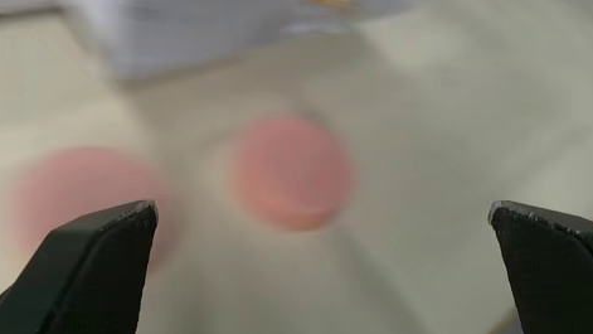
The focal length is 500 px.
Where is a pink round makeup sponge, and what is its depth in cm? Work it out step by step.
Location: (295, 177)
Endpoints: (239, 146), (346, 199)
Size in the image = √((346 − 239)² + (199 − 146)²) = 119 px
Real size ≈ 5.3 cm
Distance = focal length × real size / size in the image = 500 × 5.3 / 119 = 22.3 cm
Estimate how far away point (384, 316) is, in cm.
20.3
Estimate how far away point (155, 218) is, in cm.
10.3
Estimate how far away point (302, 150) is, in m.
0.234
